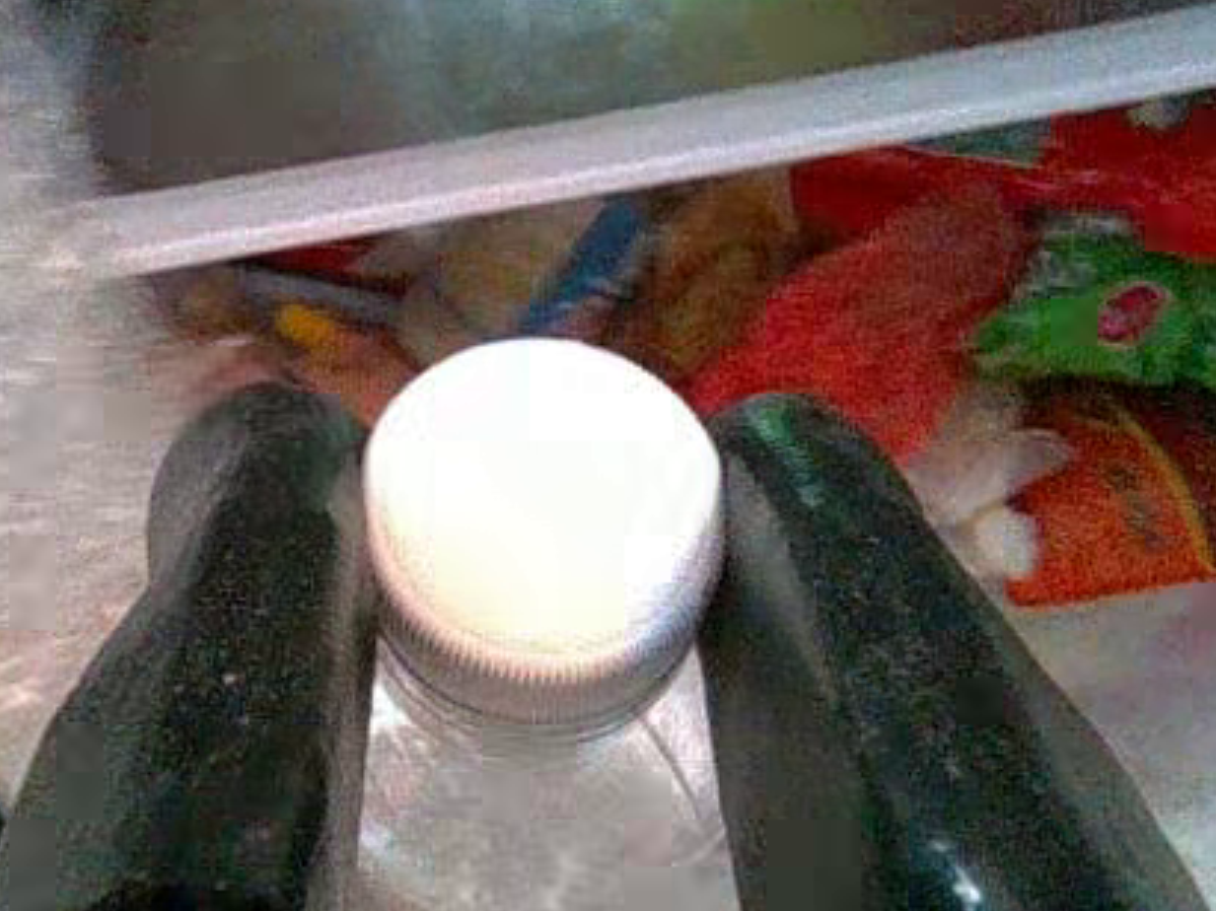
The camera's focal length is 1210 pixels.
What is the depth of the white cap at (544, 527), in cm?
9.5
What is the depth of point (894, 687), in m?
0.064
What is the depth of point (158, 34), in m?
0.418
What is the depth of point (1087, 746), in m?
0.064
